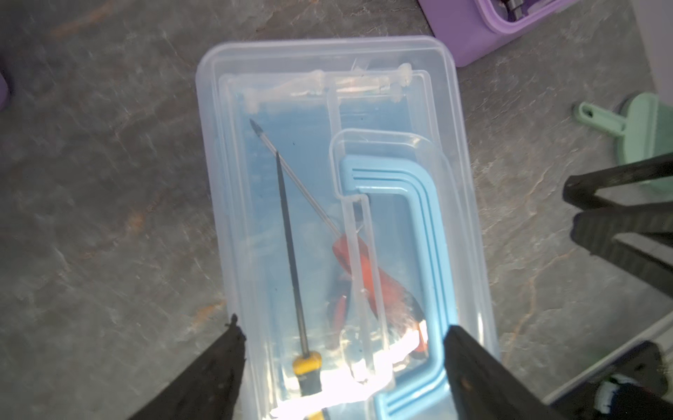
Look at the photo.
Question: Work out whether, in its camera frame, the gripper shifts up or down to point straight at the purple toolbox @ [473, 25]. Use a full sentence.
Answer: Seen from the hand camera, aiming at the purple toolbox @ [473, 25] calls for a shift up.

Question: Quick one: depth of the purple toolbox @ [473, 25]? Roughly is fine. Use a full sentence.
Answer: The picture puts the purple toolbox @ [473, 25] at a depth of 231mm.

Question: How far to the side of the end effector does the purple toolbox @ [473, 25] lie? Roughly is fine. Use a full sentence.
Answer: Seen from the wrist camera, the purple toolbox @ [473, 25] is offset from the fingertips by 133mm right.

